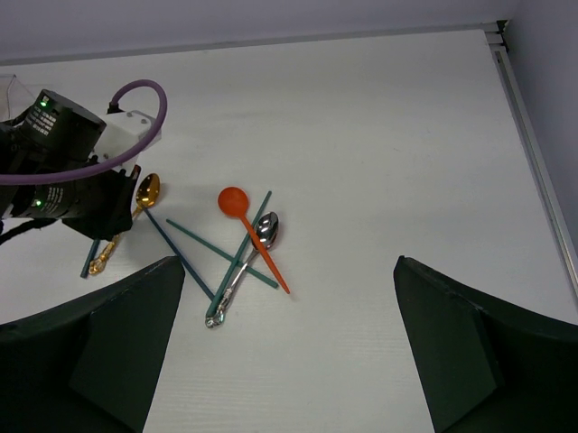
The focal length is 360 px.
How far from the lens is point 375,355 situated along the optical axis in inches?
15.96

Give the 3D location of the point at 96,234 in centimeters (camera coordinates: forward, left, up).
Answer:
(40.6, 21.8, -2.3)

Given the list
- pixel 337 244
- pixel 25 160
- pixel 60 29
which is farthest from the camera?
pixel 60 29

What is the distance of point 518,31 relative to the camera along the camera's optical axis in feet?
1.897

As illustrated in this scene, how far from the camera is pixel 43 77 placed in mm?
660

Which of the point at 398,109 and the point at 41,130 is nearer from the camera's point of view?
the point at 41,130

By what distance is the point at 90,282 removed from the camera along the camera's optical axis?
476mm

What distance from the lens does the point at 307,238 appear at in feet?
1.552

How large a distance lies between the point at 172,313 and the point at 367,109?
492mm

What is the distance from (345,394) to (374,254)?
168 mm

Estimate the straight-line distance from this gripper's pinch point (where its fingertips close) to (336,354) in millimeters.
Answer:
302

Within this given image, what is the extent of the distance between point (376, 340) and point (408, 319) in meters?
0.309

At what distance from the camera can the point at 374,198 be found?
19.23 inches

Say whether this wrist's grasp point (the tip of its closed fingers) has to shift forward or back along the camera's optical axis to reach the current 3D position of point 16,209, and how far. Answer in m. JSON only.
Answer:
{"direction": "forward", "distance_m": 0.149}

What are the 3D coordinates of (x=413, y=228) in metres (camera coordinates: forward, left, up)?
(0.466, -0.167, -0.018)

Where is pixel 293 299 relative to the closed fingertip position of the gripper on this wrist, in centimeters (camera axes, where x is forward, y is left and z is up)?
(29.2, -0.9, -8.4)

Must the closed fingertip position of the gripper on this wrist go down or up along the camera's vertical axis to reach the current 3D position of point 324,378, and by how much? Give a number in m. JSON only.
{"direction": "down", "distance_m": 0.164}

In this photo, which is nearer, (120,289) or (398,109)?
(120,289)

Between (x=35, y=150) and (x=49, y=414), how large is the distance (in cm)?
28.7

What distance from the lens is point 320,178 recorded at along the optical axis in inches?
20.09

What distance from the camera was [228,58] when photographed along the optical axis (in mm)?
631

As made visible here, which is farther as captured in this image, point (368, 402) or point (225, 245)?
point (225, 245)

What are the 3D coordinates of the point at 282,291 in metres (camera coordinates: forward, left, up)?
(0.447, 0.005, -0.096)

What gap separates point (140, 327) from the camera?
10.9 centimetres

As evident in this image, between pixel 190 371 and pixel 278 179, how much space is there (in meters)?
0.276

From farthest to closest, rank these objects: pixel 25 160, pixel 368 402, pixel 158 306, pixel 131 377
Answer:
1. pixel 368 402
2. pixel 25 160
3. pixel 158 306
4. pixel 131 377

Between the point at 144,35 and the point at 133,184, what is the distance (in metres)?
0.395
